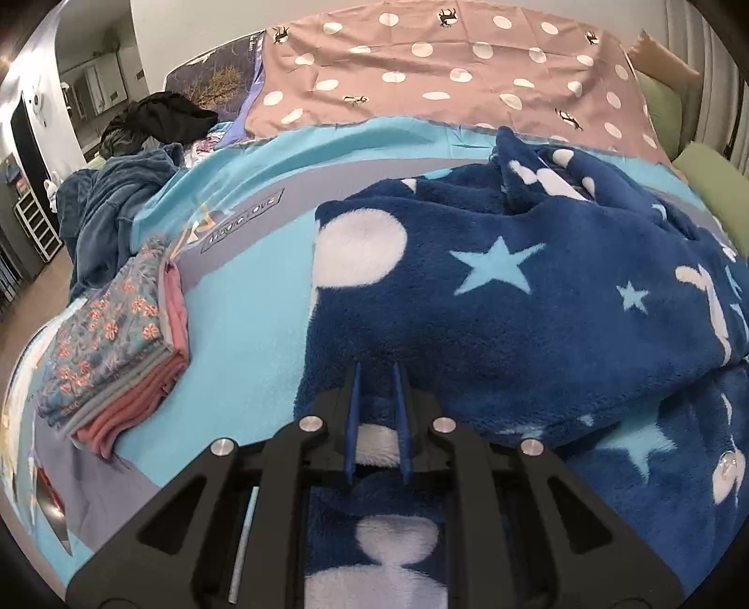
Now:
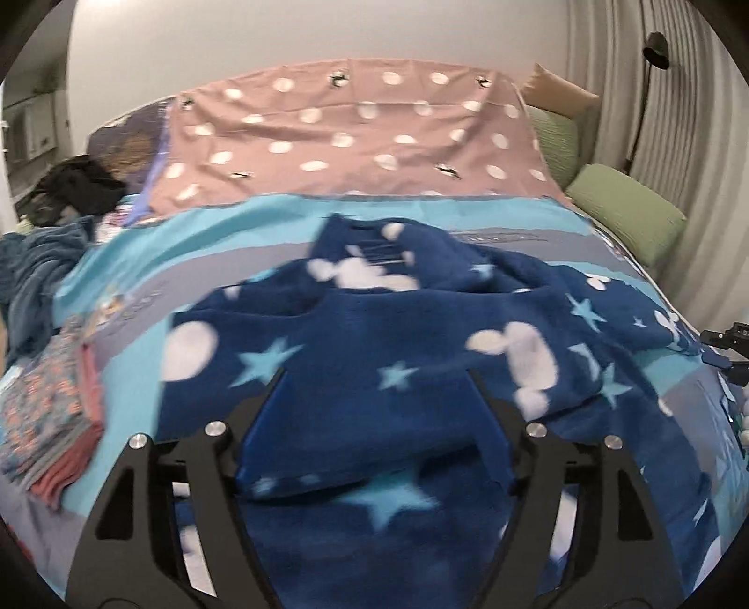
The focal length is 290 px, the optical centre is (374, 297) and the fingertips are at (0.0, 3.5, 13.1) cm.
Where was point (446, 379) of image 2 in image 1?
[675, 306]
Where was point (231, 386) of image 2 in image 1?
[457, 292]
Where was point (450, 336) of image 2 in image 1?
[662, 266]
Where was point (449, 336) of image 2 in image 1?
[661, 265]
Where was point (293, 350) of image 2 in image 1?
[531, 251]
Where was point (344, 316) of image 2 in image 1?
[579, 219]
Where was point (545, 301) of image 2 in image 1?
[710, 255]
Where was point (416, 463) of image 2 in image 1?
[657, 402]
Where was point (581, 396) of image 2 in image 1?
[739, 355]
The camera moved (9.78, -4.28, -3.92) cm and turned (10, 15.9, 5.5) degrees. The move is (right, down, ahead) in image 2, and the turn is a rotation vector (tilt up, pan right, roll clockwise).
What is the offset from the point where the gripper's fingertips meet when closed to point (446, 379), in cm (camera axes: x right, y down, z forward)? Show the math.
Match in image 1: (675, 306)
Lens distortion: too large to triangulate
Depth ≈ 18.6 cm
Right of the camera ≈ 4.9 cm
Down from the camera ≈ 5.6 cm
From the fingertips = (right, down, depth) − fingertips = (4.9, 5.6, 18.6) − (0.0, 3.5, 13.1) = (4.9, 2.1, 5.5) cm
Between the fingers? no
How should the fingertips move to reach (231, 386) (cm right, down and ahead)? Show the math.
Match in image 1: (457, 292)
Lens distortion: too large to triangulate
Depth ≈ 17.9 cm
Right of the camera ≈ -10.1 cm
Down from the camera ≈ 6.3 cm
From the fingertips = (right, down, depth) − fingertips = (-10.1, 6.3, 17.9) − (0.0, 3.5, 13.1) = (-10.1, 2.8, 4.8) cm
Between the fingers? no
